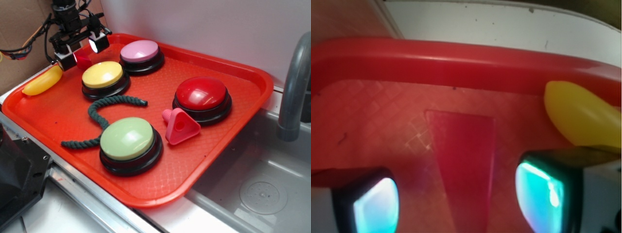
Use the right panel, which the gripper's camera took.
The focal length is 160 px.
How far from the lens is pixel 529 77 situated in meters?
0.078

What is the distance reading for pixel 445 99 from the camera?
0.088m

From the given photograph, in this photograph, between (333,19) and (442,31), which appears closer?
(333,19)

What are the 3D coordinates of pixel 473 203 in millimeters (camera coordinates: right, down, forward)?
(8, 43, 80)

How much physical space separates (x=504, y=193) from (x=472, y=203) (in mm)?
17

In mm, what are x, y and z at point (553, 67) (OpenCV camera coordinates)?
(45, -24, 73)

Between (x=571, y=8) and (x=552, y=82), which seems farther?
(x=571, y=8)

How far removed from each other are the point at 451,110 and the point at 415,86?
25mm

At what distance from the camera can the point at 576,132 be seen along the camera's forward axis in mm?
71

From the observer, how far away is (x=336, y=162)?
84mm

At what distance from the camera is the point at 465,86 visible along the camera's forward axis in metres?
0.088

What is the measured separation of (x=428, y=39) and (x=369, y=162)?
7.9 cm

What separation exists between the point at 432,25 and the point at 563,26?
0.276ft

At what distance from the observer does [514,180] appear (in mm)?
83

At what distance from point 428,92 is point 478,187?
57 millimetres

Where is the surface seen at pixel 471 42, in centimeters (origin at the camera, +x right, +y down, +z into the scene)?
(0.7, -4.6, 9.5)

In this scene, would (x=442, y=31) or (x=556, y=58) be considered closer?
(x=556, y=58)

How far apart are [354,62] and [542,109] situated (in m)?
0.103

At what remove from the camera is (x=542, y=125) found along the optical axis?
3.40 inches

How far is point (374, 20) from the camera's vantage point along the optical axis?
66 mm

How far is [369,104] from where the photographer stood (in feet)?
0.289
